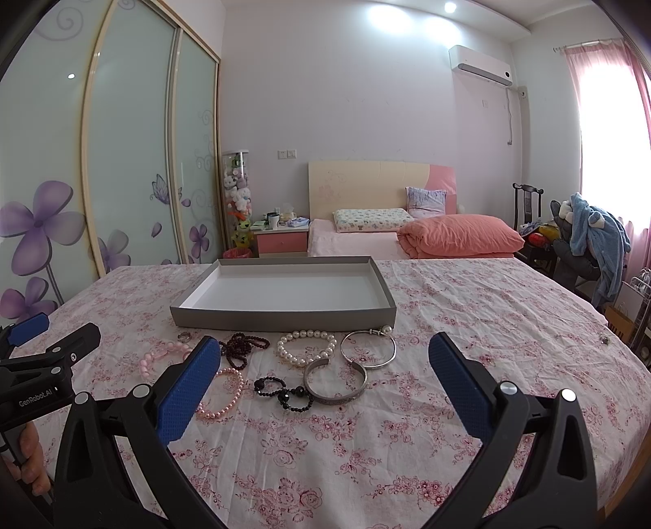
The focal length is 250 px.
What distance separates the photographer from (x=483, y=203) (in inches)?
93.67

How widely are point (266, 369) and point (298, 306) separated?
0.139 meters

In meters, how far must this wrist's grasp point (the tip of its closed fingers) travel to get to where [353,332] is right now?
0.202

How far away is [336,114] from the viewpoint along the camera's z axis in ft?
6.769

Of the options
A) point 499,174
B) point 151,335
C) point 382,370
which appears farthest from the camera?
point 499,174

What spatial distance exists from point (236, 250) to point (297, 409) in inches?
84.83

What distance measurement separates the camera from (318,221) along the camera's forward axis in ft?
7.444

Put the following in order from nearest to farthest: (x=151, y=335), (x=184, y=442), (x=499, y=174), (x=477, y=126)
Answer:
(x=184, y=442), (x=151, y=335), (x=477, y=126), (x=499, y=174)

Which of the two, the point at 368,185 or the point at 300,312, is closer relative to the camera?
the point at 300,312

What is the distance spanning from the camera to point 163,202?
1345mm

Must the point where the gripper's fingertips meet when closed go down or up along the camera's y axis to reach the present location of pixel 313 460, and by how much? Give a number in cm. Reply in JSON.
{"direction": "down", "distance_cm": 12.0}

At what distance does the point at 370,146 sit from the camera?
217.8cm

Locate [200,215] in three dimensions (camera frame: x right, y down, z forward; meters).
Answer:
(-1.021, -0.401, 1.866)

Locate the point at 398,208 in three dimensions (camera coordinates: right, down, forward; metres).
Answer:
(0.676, -0.510, 2.217)

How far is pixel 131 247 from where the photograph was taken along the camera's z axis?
1.043 metres

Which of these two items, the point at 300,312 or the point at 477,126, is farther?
the point at 477,126

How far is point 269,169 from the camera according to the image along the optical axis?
222.2 centimetres

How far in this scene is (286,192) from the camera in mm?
2306

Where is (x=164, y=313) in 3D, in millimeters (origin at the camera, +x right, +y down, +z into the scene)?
(-274, 85, 362)

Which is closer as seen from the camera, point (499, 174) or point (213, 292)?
point (213, 292)

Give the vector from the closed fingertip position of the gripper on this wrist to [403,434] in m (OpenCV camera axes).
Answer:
(0.067, 0.111, 0.044)

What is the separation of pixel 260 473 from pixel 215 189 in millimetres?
2414

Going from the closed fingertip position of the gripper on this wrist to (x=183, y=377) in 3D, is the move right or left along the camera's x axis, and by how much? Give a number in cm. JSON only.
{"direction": "left", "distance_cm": 5.1}

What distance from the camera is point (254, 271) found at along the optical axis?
505mm

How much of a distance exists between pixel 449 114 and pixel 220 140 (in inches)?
92.45

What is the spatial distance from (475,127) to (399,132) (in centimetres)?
95.1

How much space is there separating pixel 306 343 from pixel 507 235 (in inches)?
54.29
